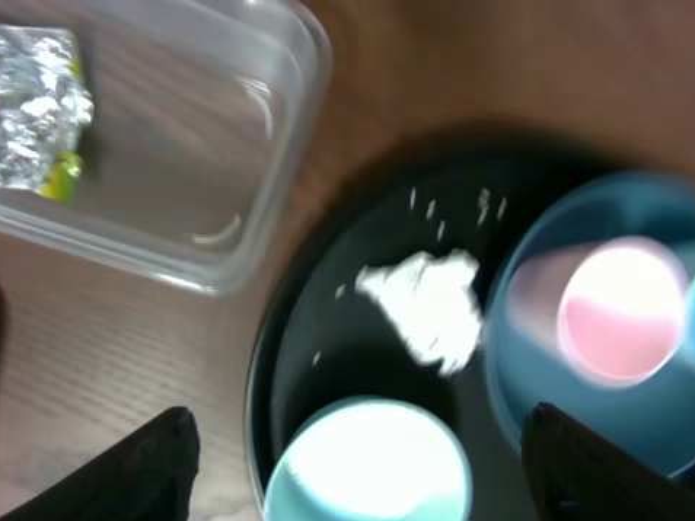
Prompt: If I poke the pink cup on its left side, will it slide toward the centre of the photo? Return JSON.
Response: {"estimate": "no"}

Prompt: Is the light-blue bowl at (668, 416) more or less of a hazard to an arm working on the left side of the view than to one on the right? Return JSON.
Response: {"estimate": "less"}

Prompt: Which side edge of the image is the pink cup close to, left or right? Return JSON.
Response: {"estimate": "right"}

